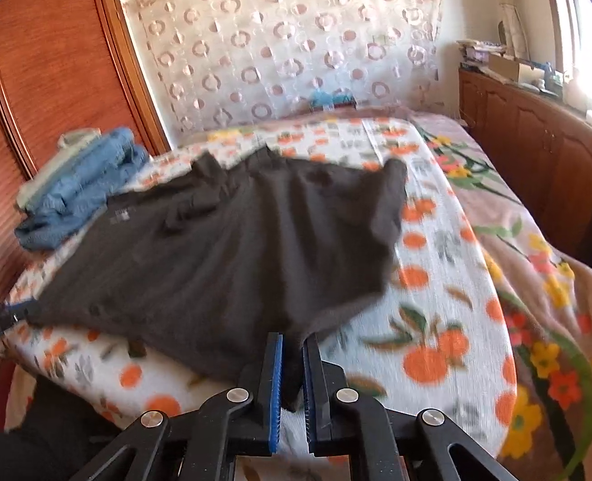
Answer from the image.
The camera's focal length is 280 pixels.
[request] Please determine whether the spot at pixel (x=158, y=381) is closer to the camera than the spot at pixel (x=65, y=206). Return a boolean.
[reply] true
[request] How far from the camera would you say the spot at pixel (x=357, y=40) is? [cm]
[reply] roughly 158.7 cm
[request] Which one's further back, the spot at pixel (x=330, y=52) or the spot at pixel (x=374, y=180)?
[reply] the spot at pixel (x=330, y=52)
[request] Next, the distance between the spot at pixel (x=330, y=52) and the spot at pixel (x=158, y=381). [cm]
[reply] roughly 214.6 cm
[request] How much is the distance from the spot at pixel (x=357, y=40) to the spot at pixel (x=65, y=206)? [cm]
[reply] roughly 202.0 cm
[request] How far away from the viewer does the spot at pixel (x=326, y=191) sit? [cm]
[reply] roughly 28.2 cm
